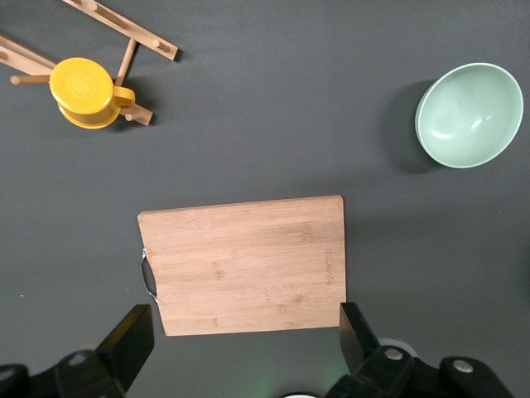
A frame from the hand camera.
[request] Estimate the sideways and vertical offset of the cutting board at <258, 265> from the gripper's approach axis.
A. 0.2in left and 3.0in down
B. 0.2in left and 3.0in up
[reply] A. 0.2in left and 3.0in down
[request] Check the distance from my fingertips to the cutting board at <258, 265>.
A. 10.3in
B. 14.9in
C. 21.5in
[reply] B. 14.9in
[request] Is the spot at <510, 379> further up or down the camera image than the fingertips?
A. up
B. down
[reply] B. down
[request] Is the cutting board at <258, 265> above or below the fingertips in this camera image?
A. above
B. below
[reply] A. above
